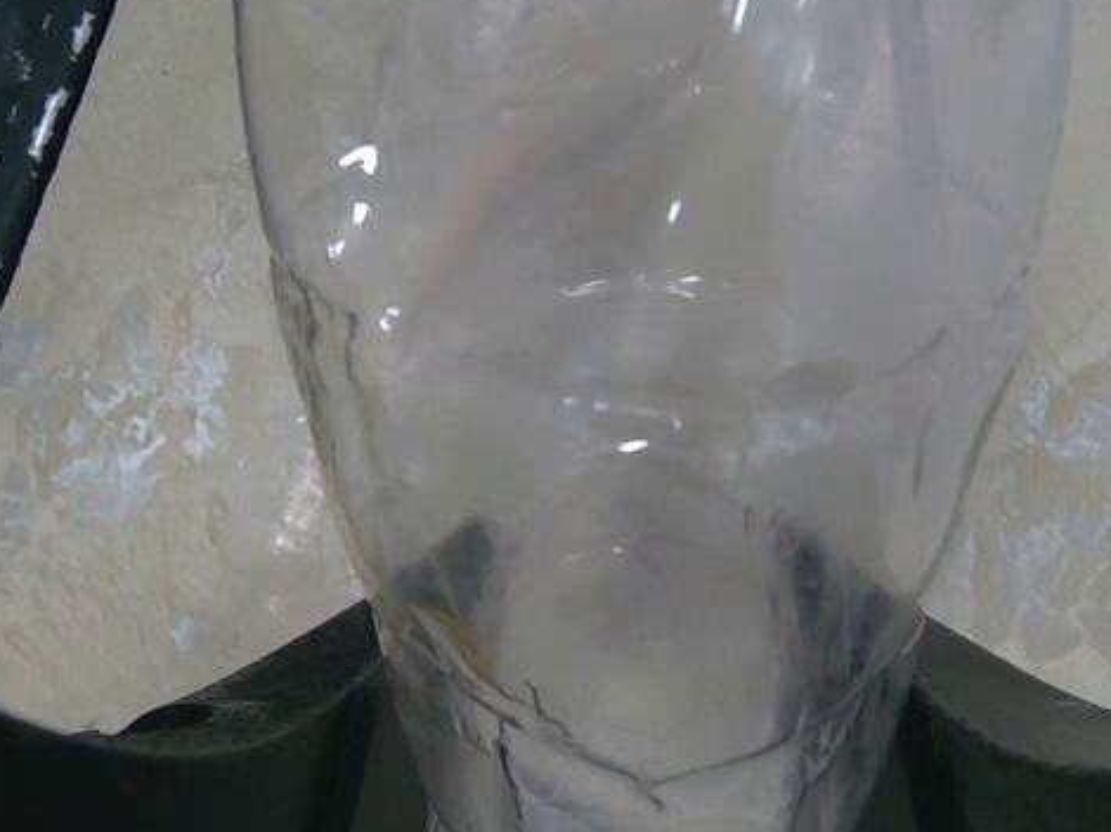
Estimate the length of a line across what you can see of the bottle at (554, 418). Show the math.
Real size ≈ 17.4 cm
Opposite edges: (310, 418), (986, 418)
Apparent size = 986 - 310 = 676 px
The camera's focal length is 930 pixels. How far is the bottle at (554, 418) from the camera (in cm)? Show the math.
Depth = focal length × real size / apparent size = 930 × 17.4 / 676 = 23.9 cm
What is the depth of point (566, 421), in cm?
23.8
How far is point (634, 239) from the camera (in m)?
0.236
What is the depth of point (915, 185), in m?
0.237
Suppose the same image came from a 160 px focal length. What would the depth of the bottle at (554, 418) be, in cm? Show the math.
Depth = focal length × real size / apparent size = 160 × 17.4 / 676 = 4.1 cm
